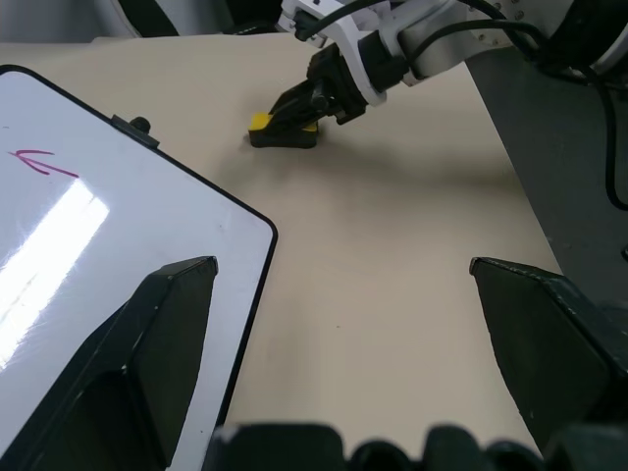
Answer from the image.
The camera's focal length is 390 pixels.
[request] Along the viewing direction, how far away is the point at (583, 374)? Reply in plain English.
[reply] The point at (583, 374) sits about 63 mm away.
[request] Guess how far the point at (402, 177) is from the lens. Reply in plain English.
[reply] I'd estimate 331 mm.
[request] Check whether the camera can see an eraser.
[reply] Yes
